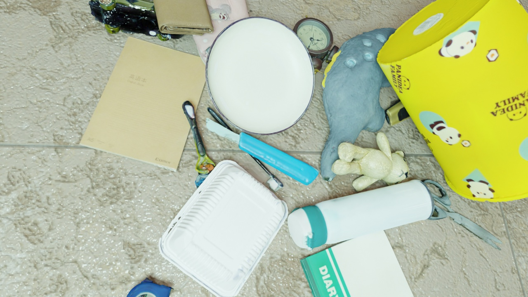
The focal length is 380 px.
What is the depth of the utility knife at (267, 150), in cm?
60.5
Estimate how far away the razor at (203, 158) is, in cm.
59.1
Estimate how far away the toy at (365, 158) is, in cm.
60.6
